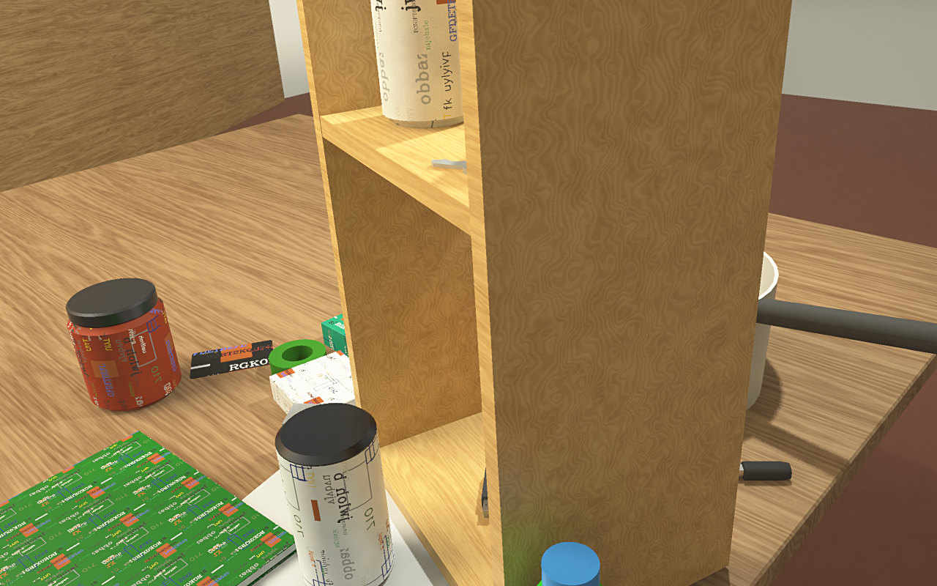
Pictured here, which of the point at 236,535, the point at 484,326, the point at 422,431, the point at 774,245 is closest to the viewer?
the point at 484,326

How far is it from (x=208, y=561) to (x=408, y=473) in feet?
0.529

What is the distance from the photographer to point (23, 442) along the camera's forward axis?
741mm

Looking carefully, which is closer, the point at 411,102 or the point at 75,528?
the point at 411,102

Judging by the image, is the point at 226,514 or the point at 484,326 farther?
the point at 226,514

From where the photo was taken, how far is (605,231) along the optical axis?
388 millimetres

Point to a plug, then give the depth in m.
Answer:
(765, 471), 0.625 m

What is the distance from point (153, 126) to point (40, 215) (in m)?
3.146

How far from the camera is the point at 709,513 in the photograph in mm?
519

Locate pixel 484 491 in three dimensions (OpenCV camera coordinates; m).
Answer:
(0.012, 0.148, 0.596)

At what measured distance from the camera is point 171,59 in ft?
14.179

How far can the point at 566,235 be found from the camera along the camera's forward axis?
0.378 meters

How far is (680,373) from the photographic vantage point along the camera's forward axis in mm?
453

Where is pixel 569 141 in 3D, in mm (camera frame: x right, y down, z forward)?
(46, -68, 359)

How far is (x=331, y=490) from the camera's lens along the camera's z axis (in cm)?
50.0

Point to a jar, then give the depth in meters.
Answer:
[123, 343], 0.743 meters

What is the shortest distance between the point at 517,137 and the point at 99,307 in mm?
544

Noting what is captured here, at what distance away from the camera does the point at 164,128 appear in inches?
169.56

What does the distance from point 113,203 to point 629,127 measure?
1.200 metres
